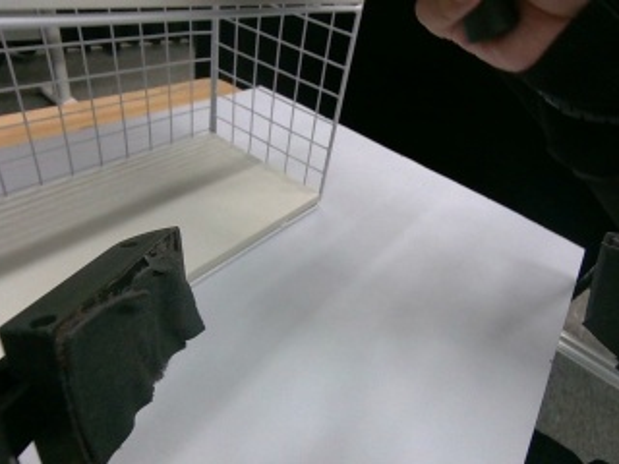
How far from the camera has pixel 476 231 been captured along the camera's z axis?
17.47 inches

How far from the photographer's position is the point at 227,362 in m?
0.278

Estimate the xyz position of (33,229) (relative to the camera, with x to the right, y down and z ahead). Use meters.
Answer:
(-0.199, -0.002, 0.323)

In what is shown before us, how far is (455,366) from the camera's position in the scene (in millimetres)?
301

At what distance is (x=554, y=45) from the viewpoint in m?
0.179

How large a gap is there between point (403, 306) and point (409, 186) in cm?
19.7

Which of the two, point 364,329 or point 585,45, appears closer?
point 585,45

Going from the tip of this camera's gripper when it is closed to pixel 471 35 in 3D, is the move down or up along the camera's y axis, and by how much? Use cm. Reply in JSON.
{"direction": "up", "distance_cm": 9.9}

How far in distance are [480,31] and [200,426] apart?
0.827ft

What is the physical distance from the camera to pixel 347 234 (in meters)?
0.402

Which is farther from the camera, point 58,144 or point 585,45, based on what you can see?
point 58,144

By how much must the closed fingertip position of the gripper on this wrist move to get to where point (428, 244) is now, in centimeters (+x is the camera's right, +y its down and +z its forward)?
(9.9, 0.5, 29.9)

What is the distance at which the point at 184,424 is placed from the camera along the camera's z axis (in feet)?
0.799

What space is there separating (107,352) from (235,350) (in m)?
0.227

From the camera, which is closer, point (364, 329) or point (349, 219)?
point (364, 329)

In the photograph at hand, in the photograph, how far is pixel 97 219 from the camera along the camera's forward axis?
340 millimetres

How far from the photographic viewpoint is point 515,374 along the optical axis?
304 mm

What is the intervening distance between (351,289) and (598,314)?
0.267m

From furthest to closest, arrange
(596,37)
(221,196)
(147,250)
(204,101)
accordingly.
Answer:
(204,101) → (221,196) → (596,37) → (147,250)

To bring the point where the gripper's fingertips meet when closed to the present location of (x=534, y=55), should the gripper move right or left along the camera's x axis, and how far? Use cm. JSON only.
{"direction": "right", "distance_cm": 8.4}

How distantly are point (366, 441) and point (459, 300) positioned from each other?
158 millimetres

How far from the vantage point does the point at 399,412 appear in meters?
0.267

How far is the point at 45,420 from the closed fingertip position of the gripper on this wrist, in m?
0.078

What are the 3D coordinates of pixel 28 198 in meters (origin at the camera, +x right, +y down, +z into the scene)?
(-0.218, -0.026, 0.347)

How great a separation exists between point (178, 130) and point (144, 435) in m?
0.330

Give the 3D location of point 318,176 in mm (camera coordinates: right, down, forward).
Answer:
(11, -61, 466)

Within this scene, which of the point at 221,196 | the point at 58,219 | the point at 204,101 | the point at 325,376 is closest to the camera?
the point at 325,376
